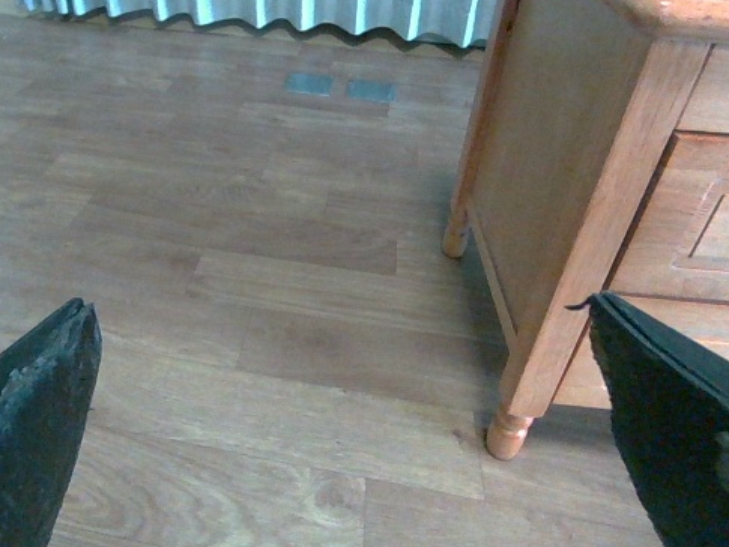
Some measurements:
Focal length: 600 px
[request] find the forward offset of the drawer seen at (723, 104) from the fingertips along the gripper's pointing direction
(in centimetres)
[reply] 30.4
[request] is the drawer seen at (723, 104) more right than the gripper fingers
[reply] Yes
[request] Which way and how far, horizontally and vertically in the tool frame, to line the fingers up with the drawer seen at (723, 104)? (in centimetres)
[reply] right by 29.4, then down by 7.8
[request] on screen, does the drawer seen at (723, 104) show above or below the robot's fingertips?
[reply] Above
